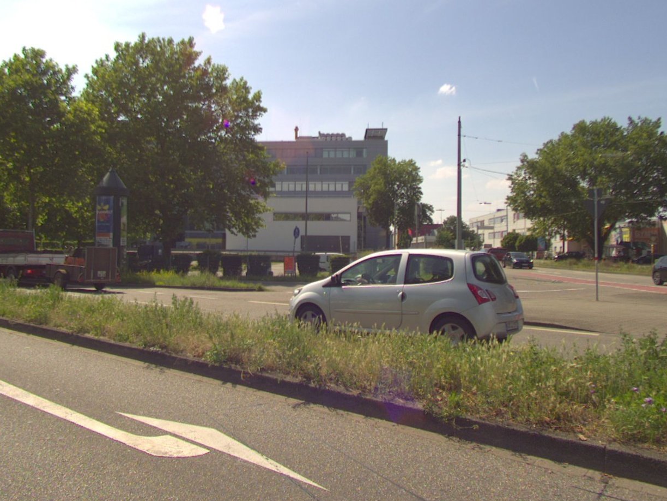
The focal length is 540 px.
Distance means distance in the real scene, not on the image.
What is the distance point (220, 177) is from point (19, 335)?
30.7 m

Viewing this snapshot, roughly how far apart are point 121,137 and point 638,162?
7538 cm

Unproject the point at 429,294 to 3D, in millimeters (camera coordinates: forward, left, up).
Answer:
(7549, -1268, -579)

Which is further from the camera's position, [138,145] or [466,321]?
[138,145]

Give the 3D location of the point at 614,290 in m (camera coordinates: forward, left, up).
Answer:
(25.16, -12.13, -1.67)

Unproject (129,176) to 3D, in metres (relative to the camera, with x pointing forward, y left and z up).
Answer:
(30.91, 12.01, 4.28)

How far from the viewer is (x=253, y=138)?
37390mm

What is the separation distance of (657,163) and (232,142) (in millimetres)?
68964

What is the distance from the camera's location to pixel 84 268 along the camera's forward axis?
60.8ft

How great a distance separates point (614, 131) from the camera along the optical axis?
277ft

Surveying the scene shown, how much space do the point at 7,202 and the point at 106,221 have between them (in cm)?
1456

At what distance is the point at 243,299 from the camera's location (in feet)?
59.7

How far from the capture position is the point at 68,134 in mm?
28180

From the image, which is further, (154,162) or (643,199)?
(643,199)

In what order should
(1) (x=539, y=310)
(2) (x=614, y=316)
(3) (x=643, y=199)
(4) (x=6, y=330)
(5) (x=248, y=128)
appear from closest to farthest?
1. (1) (x=539, y=310)
2. (4) (x=6, y=330)
3. (2) (x=614, y=316)
4. (5) (x=248, y=128)
5. (3) (x=643, y=199)

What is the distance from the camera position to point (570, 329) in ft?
23.5

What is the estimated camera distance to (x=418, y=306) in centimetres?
764

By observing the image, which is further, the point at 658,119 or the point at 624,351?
the point at 658,119

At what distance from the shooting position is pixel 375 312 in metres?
8.03

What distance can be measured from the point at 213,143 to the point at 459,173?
17.0 meters

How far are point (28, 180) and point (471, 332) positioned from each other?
1214 inches

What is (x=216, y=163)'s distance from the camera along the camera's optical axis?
3404 centimetres

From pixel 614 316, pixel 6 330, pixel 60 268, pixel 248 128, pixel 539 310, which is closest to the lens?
pixel 539 310
